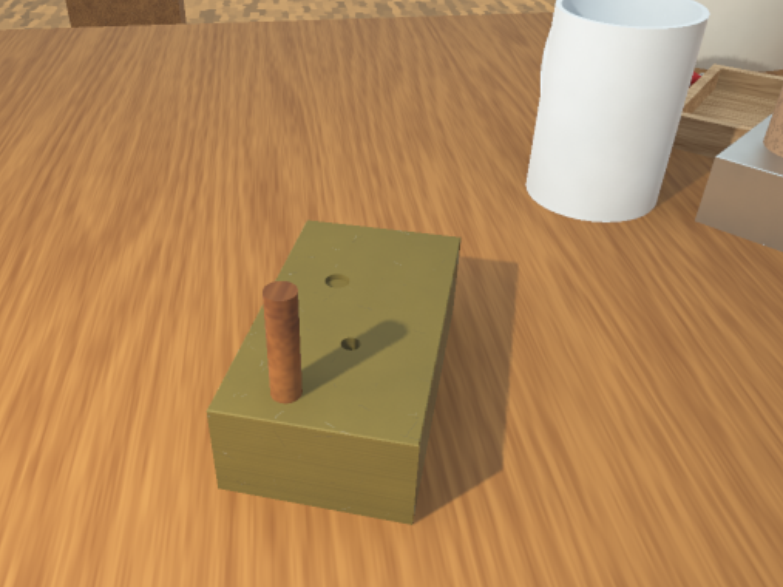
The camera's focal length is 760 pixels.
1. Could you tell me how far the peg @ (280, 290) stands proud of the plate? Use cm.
4.5 cm
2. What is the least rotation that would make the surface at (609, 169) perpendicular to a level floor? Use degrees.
0 deg
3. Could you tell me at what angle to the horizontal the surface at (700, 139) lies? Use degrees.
90 deg
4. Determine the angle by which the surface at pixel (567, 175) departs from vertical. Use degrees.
0 deg
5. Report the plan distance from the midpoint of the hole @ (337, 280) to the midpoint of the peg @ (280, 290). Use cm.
7.4 cm
